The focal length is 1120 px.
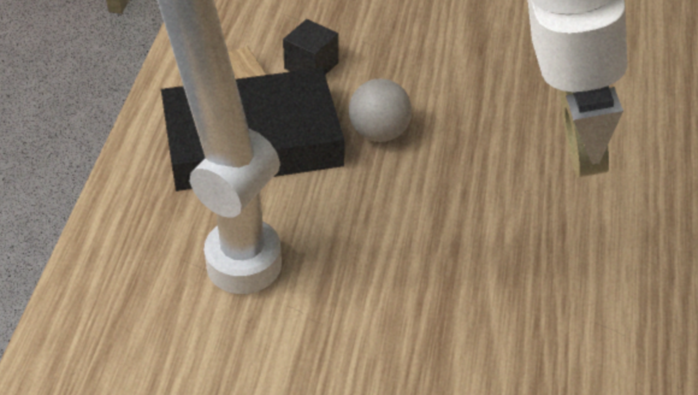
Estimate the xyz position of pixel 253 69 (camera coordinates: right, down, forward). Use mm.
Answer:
(-106, -142, 1239)

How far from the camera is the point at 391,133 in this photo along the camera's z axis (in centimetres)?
116.1

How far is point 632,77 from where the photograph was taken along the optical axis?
126.8 centimetres

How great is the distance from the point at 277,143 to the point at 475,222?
0.215 metres

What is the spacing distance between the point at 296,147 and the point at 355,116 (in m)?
0.074

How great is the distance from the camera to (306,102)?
3.857 ft

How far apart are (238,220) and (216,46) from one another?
184 mm

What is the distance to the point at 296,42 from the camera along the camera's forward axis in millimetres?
1236

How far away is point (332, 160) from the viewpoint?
115.9cm

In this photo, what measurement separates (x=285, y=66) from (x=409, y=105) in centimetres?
17.8

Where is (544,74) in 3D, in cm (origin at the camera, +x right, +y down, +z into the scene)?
(11.7, -7.4, 66.8)

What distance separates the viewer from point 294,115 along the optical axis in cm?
116.3

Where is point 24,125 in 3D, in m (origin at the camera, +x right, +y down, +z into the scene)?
(-0.719, -0.159, 2.493)

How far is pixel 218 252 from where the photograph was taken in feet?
3.430

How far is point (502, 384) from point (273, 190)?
0.315 metres

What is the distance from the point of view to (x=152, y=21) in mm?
2745

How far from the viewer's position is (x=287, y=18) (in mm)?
1336
